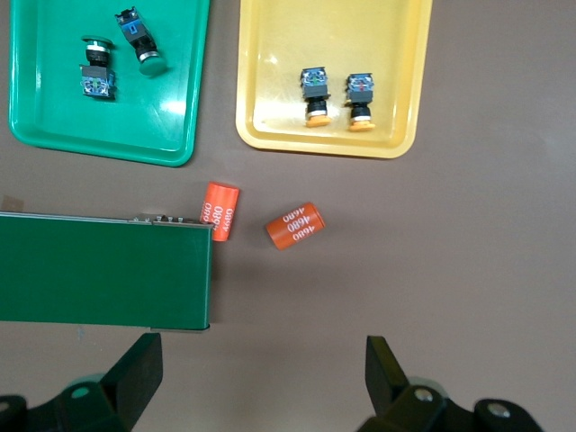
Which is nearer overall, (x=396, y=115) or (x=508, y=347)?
(x=396, y=115)

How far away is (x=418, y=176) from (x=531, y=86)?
225 mm

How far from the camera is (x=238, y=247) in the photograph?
0.556m

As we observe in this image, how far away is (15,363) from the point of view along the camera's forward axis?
1.845ft

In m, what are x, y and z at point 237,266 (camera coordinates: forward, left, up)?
(0.561, 0.085, -0.079)

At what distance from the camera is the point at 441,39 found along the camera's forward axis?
52.2 centimetres

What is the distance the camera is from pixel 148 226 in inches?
18.59

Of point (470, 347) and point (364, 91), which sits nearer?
point (364, 91)

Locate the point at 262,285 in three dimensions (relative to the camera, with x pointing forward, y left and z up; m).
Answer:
(0.569, 0.046, -0.112)

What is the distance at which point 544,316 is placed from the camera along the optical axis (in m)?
0.615

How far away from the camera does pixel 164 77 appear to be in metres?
0.505

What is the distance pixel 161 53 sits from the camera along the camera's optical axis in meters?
0.500

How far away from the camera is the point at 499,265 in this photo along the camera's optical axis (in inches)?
23.31

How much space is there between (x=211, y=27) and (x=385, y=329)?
1.815 feet

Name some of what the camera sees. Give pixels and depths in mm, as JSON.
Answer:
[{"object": "yellow tray", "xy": [270, 134], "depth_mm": 522}, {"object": "green tray", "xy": [54, 134], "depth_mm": 505}]

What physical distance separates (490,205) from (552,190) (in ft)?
0.360

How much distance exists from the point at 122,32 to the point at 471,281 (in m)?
0.654

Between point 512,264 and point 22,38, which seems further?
point 512,264
